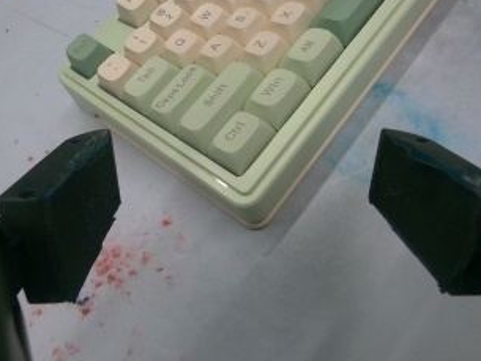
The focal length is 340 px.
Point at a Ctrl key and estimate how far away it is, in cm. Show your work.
Pixel: (246, 133)
Endpoints: (221, 165), (259, 118)
Apparent span = √((259 - 221)² + (165 - 118)²) = 60 px
Actual span ≈ 2.2 cm
Distance = focal length · actual span / apparent span = 340 · 2.2 / 60 = 12.5 cm
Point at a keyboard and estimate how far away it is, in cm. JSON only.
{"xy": [226, 71], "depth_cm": 14.4}
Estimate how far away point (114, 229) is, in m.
0.161
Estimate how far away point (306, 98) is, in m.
0.134
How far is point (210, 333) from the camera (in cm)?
12.6
